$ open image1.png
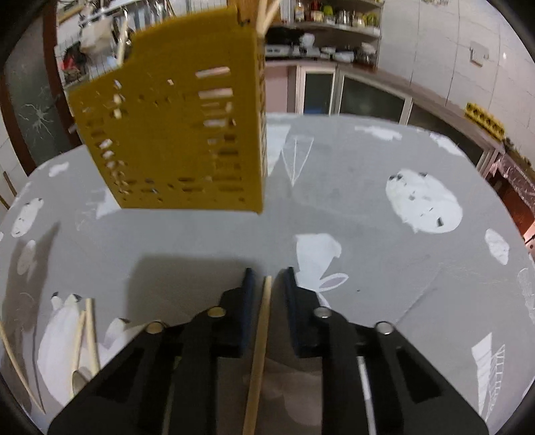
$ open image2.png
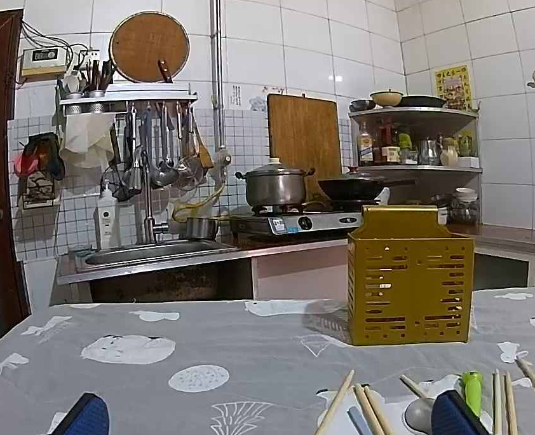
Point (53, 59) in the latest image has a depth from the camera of 141 centimetres.
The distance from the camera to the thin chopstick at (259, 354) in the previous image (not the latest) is 10 centimetres.
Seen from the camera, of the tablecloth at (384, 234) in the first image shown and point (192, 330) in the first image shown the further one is the tablecloth at (384, 234) in the first image shown.
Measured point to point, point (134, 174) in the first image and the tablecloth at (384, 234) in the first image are 21 centimetres apart.
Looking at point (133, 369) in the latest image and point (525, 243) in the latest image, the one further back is point (525, 243) in the latest image.
